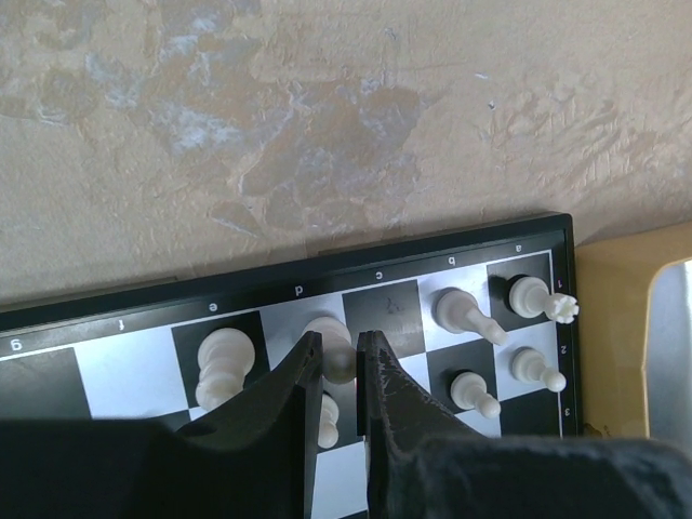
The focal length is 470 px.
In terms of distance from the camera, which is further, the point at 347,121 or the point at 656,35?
the point at 656,35

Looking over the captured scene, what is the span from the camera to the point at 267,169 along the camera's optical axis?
0.18m

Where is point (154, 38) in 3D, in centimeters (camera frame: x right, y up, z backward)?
(-6.9, 7.9, -17.1)

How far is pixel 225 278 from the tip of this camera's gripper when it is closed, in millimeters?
54

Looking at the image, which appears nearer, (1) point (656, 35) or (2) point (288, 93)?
(2) point (288, 93)

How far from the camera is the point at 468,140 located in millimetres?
202

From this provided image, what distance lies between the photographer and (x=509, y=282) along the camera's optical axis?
0.645 feet

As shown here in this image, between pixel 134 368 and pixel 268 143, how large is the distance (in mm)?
96

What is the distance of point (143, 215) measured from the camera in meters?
0.18

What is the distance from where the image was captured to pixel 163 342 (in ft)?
0.55

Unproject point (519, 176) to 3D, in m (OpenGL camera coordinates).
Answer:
(0.080, 0.038, -0.210)

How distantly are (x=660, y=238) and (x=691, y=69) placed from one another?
0.09m

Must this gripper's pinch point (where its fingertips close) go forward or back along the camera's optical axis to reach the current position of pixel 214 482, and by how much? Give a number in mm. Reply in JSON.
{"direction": "back", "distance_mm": 102}

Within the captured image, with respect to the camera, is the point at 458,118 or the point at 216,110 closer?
the point at 216,110

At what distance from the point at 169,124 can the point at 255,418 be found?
0.13m

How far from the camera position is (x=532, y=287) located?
191mm

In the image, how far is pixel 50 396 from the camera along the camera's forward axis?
0.16 meters

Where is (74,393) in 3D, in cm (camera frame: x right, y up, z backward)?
(-9.3, -4.6, -16.4)

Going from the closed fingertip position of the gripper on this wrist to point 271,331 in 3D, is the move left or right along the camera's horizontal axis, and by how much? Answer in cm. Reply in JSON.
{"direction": "left", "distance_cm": 2.8}

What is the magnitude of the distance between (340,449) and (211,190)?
0.376 feet

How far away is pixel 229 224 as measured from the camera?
18.4 cm

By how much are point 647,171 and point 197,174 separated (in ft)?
0.70

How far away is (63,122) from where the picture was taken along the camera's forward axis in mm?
168

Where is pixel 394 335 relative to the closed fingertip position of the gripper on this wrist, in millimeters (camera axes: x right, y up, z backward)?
(19, -4, -39)

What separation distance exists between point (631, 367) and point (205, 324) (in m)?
0.17
